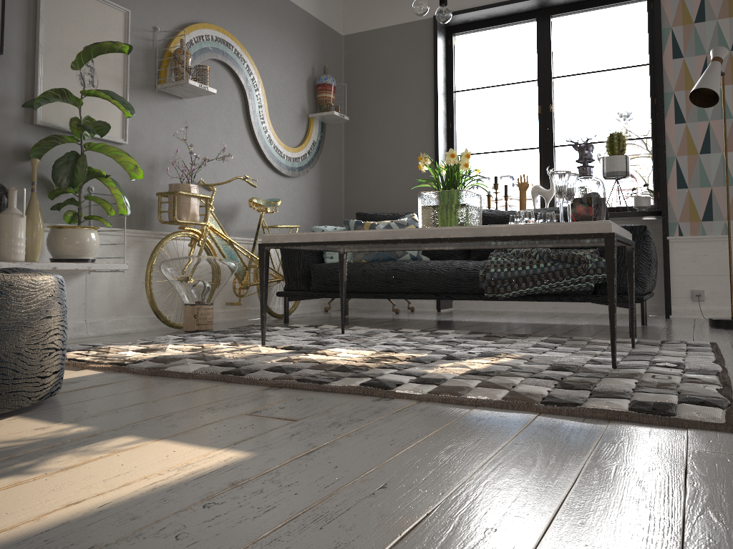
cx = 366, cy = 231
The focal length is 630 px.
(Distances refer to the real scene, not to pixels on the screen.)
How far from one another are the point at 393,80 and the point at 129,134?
277 centimetres

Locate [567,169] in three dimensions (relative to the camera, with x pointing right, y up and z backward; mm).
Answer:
(11161, 3463, -35205)

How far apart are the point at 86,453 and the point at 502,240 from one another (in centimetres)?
152

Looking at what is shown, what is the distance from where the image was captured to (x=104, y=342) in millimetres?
3130

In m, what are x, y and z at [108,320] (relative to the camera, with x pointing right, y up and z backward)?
(-1.45, -0.50, -3.55)

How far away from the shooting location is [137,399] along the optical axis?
5.53 ft

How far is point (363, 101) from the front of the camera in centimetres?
595

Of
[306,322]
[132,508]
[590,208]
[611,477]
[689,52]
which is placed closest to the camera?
[132,508]

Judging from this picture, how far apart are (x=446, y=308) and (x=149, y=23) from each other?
10.8ft

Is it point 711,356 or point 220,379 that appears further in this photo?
point 711,356

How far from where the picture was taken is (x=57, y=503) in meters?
0.93

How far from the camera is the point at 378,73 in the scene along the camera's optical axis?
5897 mm

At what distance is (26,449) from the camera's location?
121 centimetres

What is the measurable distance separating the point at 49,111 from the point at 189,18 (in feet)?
4.39

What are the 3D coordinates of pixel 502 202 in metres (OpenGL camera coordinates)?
(7.92, 1.66, -36.78)

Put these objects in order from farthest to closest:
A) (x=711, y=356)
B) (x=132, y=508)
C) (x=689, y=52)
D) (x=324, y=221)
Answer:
1. (x=324, y=221)
2. (x=689, y=52)
3. (x=711, y=356)
4. (x=132, y=508)

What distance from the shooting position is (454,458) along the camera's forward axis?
114 cm

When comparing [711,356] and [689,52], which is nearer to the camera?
[711,356]

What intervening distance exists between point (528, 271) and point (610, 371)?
1.43 m

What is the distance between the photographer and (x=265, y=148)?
4870 millimetres

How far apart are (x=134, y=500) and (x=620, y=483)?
0.75 metres

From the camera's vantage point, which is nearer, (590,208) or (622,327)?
(590,208)

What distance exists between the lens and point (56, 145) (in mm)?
3186
